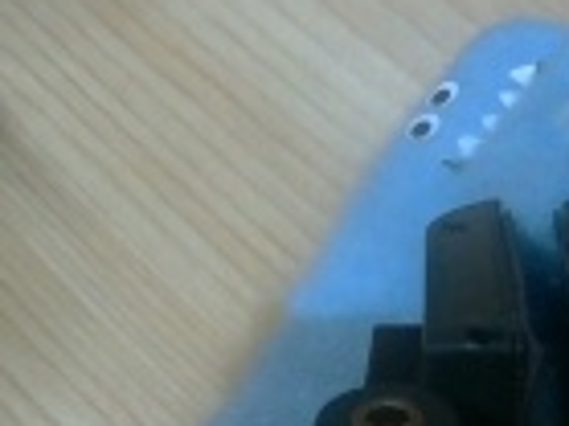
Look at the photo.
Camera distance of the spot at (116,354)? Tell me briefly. Maybe 17.3 centimeters.
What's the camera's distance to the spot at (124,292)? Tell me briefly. Maybe 17.9 centimeters.
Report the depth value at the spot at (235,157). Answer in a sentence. That's 18.8 centimeters.
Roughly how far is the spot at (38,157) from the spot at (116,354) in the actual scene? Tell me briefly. Estimated: 5.1 centimeters.
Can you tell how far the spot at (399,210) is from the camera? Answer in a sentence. I'd say 16.6 centimeters.
